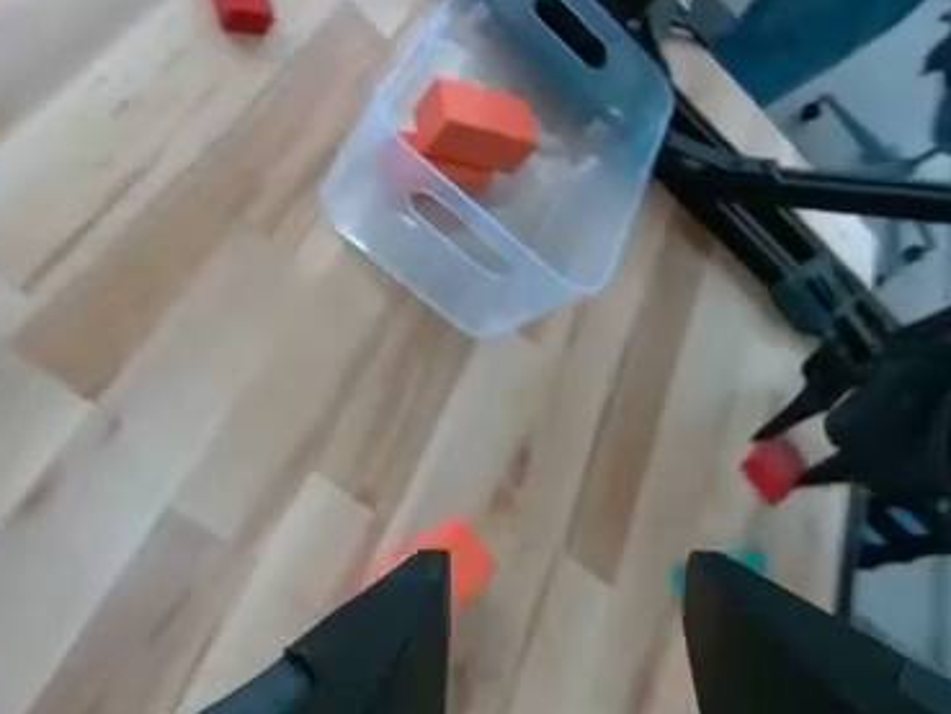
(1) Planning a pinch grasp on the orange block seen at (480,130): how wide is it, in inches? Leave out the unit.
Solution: 1.6
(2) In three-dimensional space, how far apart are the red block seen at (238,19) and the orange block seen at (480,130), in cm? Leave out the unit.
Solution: 13.2
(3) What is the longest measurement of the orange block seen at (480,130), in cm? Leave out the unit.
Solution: 6.6
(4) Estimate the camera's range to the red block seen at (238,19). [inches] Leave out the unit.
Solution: 16.4
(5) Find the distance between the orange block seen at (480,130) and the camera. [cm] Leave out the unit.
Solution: 43.7
